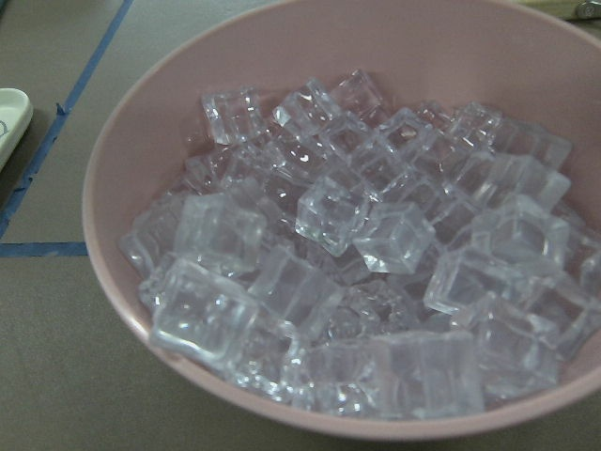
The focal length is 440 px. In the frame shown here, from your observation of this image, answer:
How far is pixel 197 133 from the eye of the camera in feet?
0.706

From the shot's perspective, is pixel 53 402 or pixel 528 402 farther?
pixel 53 402

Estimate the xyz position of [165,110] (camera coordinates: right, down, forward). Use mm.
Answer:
(-61, -53, 198)

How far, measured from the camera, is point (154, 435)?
0.192m

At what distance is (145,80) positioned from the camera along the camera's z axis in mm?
188

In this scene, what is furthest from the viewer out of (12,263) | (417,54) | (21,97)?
(21,97)

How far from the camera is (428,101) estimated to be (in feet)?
0.748

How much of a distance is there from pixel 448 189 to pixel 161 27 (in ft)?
1.102

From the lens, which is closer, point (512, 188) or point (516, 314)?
point (516, 314)

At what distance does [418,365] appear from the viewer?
0.131 m

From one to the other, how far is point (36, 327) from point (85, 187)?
118 millimetres

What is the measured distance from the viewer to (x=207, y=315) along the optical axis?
0.442ft

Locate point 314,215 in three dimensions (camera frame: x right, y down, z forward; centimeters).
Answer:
(0.6, -0.5, 18.3)

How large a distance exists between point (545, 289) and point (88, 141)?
304 millimetres

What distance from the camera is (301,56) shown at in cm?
22.5

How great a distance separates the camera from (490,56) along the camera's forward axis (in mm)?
204

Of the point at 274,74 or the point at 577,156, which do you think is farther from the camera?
the point at 274,74

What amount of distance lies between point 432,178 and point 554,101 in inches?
2.37

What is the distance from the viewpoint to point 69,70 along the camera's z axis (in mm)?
377

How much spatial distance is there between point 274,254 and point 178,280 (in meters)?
0.037

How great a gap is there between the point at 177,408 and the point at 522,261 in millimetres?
158

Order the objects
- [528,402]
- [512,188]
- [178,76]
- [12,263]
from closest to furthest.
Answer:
1. [528,402]
2. [512,188]
3. [178,76]
4. [12,263]

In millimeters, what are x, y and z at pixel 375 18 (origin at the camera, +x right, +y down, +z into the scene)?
(37, -104, 217)
